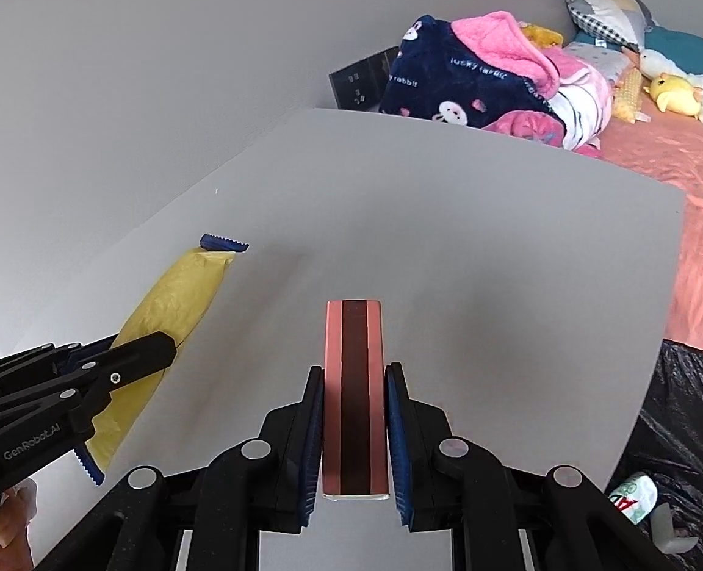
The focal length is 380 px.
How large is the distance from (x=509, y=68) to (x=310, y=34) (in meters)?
0.288

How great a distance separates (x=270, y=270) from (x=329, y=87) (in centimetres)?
37.7

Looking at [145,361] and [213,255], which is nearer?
[145,361]

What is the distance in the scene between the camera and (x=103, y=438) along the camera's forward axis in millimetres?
139

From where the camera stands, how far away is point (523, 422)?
0.518 ft

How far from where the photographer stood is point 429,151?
1.124ft

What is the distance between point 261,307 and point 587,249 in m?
0.228

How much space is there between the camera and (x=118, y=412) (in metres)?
0.148

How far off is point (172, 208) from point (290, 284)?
244mm

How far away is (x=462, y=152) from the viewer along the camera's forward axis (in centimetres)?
32.9

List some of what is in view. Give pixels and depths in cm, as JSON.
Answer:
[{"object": "pink box", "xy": [354, 393], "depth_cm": 10.7}]

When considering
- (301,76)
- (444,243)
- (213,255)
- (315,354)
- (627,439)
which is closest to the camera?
(627,439)

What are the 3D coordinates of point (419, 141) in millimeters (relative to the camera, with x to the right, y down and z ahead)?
(70, -149, 362)

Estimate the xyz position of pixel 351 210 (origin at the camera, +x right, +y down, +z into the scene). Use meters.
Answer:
(0.000, -0.062, 0.306)

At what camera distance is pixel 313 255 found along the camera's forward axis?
277 mm

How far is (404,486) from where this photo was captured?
72 millimetres

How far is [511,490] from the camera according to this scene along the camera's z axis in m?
0.068

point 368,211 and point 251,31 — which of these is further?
point 251,31
